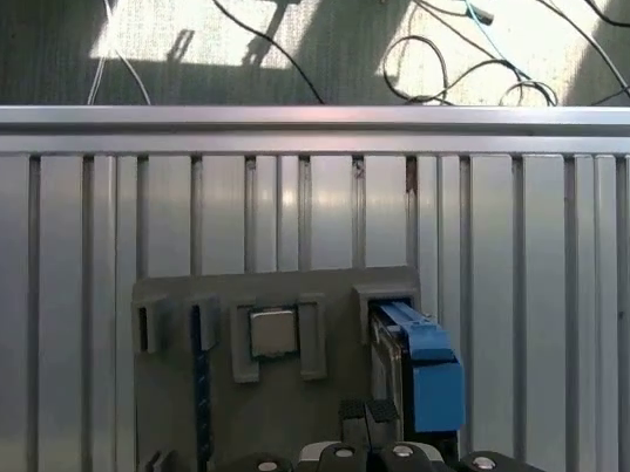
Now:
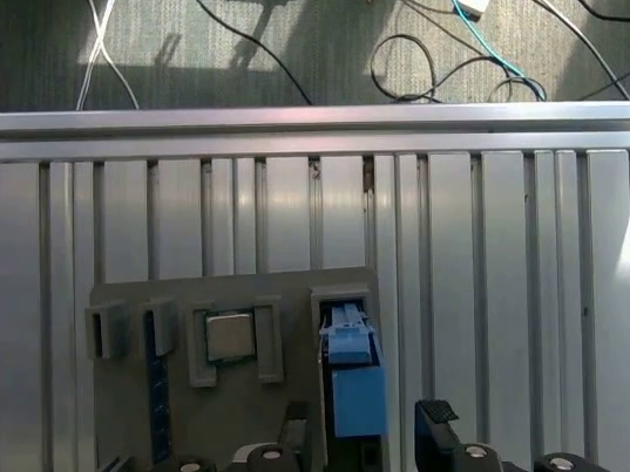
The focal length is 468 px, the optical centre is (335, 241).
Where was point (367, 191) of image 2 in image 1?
[409, 191]
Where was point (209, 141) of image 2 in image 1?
[254, 137]
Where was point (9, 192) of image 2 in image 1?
[53, 185]
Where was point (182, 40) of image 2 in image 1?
[195, 36]
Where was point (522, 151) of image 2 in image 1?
[563, 155]
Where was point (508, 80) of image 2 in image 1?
[519, 83]
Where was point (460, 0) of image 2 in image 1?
[473, 3]
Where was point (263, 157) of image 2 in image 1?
[307, 155]
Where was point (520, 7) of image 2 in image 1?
[532, 11]
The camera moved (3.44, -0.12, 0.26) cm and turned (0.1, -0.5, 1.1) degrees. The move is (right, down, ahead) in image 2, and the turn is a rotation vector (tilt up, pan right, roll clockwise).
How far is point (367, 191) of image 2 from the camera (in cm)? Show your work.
In image 1: (409, 191)
Lens distortion: small
Without the rotation = (409, 191) rotated by (-0.1, 0.5, -1.1) degrees = (412, 190)
Disparity in x = 412 - 367 = 45 px
Pixels from centre = 412 - 335 = 77 px
Depth = (focal length * move right - pixels from centre * move ahead) / disparity = (468 * 3.44 - 77 * 0.26) / 45 = (1609.92 - 20.02) / 45 = 1589.9 / 45 = 35.3 cm
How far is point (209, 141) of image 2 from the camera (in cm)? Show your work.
In image 1: (254, 137)
Lens distortion: small
Without the rotation = (254, 137) rotated by (-0.1, 0.5, -1.1) degrees = (256, 140)
Disparity in x = 256 - 209 = 47 px
Pixels from centre = 256 - 335 = -79 px
Depth = (focal length * move right - pixels from centre * move ahead) / disparity = (468 * 3.44 - (-79) * 0.26) / 47 = (1609.92 - (-20.54)) / 47 = 1630.46 / 47 = 34.7 cm
